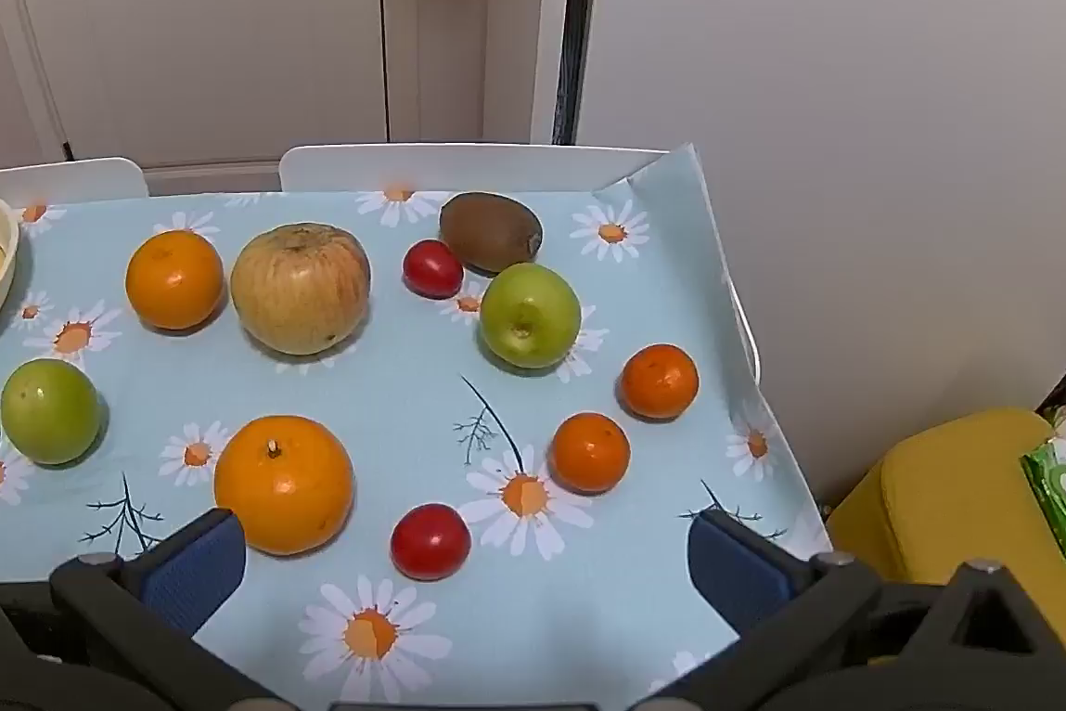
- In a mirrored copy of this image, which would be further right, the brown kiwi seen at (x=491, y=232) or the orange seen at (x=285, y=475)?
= the orange
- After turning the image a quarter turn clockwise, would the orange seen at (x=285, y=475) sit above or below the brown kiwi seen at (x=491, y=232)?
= above
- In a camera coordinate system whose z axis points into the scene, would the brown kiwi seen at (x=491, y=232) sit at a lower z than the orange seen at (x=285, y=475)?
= no
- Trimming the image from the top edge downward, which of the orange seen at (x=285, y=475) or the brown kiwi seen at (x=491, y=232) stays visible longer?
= the orange
